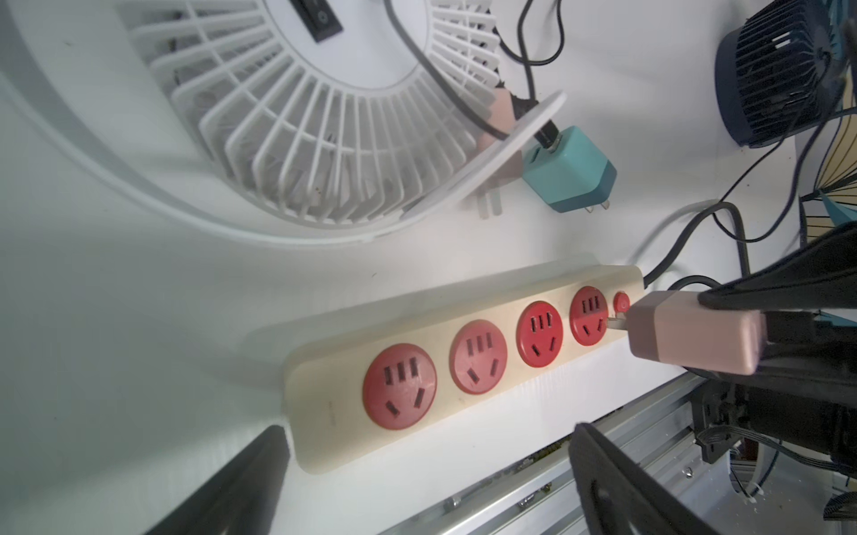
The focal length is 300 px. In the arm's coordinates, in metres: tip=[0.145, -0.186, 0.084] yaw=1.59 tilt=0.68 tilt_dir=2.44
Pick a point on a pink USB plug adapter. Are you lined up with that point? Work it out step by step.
Pink USB plug adapter: pixel (687, 338)
Where the gripper would land, going straight down: (379, 386)
Offset right in the picture ~ 0.125 m
Offset up in the picture ~ 0.020 m
Picture right, in the arm's axes = (cos(yaw), sin(yaw)) = (cos(1.59), sin(1.59)) = (-0.019, 1.000)
Picture up, in the arm's axes = (-sin(yaw), cos(yaw)) = (-1.000, -0.019)
Move = offset right * picture right + offset up * picture up = 0.125 * (-0.019, 1.000) + 0.020 * (-1.000, -0.019) = (-0.022, 0.125) m
New position = tip + move = (0.145, -0.186) + (-0.022, 0.125) = (0.123, -0.061) m
Length of the move = sqrt((-0.022)**2 + 0.125**2) = 0.127 m
Lined up (within 0.02 m)? 0.127 >= 0.02, so no
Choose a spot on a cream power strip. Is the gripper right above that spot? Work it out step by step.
Cream power strip: pixel (325, 384)
Where the gripper would land, going straight down: (379, 386)
Offset right in the picture ~ -0.023 m
Offset up in the picture ~ 0.003 m
Picture right, in the arm's axes = (cos(yaw), sin(yaw)) = (cos(1.59), sin(1.59)) = (-0.019, 1.000)
Picture up, in the arm's axes = (-sin(yaw), cos(yaw)) = (-1.000, -0.019)
Move = offset right * picture right + offset up * picture up = -0.023 * (-0.019, 1.000) + 0.003 * (-1.000, -0.019) = (-0.003, -0.023) m
New position = tip + move = (0.145, -0.186) + (-0.003, -0.023) = (0.142, -0.209) m
Length of the move = sqrt((-0.003)**2 + (-0.023)**2) = 0.023 m
Lined up (within 0.02 m)? 0.023 >= 0.02, so no
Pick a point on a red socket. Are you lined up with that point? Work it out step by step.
Red socket: pixel (588, 314)
Where the gripper would land, going straight down: (379, 386)
Offset right in the picture ~ 0.143 m
Offset up in the picture ~ 0.022 m
Picture right, in the arm's axes = (cos(yaw), sin(yaw)) = (cos(1.59), sin(1.59)) = (-0.019, 1.000)
Picture up, in the arm's axes = (-sin(yaw), cos(yaw)) = (-1.000, -0.019)
Move = offset right * picture right + offset up * picture up = 0.143 * (-0.019, 1.000) + 0.022 * (-1.000, -0.019) = (-0.025, 0.143) m
New position = tip + move = (0.145, -0.186) + (-0.025, 0.143) = (0.120, -0.043) m
Length of the move = sqrt((-0.025)**2 + 0.143**2) = 0.145 m
Lined up (within 0.02 m)? 0.145 >= 0.02, so no
